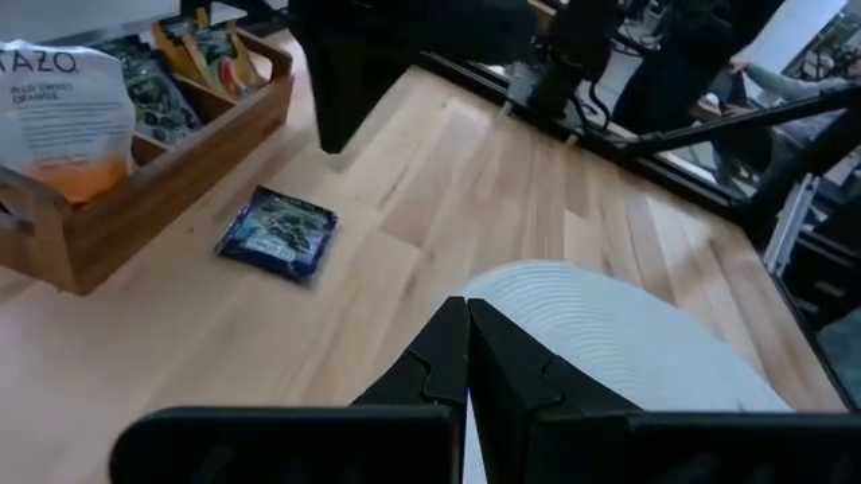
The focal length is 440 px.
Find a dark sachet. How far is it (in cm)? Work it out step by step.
Position in the image: (276, 237)
Endpoints: (235, 219), (324, 249)
Apparent size = √((324 − 235)² + (249 − 219)²) = 94 px
True size ≈ 6.4 cm
Distance = focal length × true size ÷ apparent size = 440 × 6.4 ÷ 94 = 30.0 cm
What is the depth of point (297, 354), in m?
0.25
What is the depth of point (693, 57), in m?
1.45
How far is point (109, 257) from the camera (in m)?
0.23
